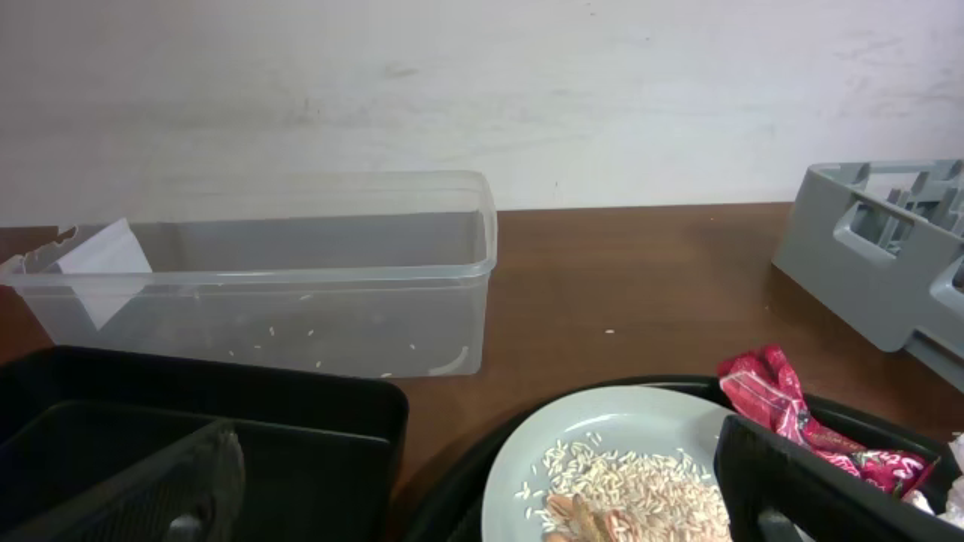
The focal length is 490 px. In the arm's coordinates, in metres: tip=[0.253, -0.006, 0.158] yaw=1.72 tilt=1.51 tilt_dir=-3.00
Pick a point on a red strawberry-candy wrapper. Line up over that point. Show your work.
Red strawberry-candy wrapper: at (758, 377)
Spot straight below the gripper: below the image
Offset right in the image ≈ 0.175 m
Offset up in the image ≈ 0.167 m
Image right, in the arm's axes = (cos(yaw), sin(yaw)) = (cos(1.72), sin(1.72)) = (-0.149, 0.989)
Image up, in the arm's axes = (-sin(yaw), cos(yaw)) = (-0.989, -0.149)
Move = offset right × image right + offset up × image up = 0.175 × (-0.149, 0.989) + 0.167 × (-0.989, -0.149) = (-0.191, 0.148) m
New position = tip + move = (0.253, -0.006) + (-0.191, 0.148) = (0.062, 0.142) m
Length of the move = √((-0.191)² + 0.148²) = 0.242 m
Lined up before moving (within 0.02 m)? 0.242 ≥ 0.02, so no
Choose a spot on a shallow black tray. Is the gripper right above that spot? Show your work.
Shallow black tray: at (98, 405)
Spot straight below the gripper: below the image
Offset right in the image ≈ -0.265 m
Offset up in the image ≈ 0.180 m
Image right, in the arm's axes = (cos(yaw), sin(yaw)) = (cos(1.72), sin(1.72)) = (-0.149, 0.989)
Image up, in the arm's axes = (-sin(yaw), cos(yaw)) = (-0.989, -0.149)
Move = offset right × image right + offset up × image up = -0.265 × (-0.149, 0.989) + 0.180 × (-0.989, -0.149) = (-0.139, -0.289) m
New position = tip + move = (0.253, -0.006) + (-0.139, -0.289) = (0.114, -0.295) m
Length of the move = √((-0.139)² + (-0.289)²) = 0.321 m
Lined up (within 0.02 m)? 0.321 ≥ 0.02, so no
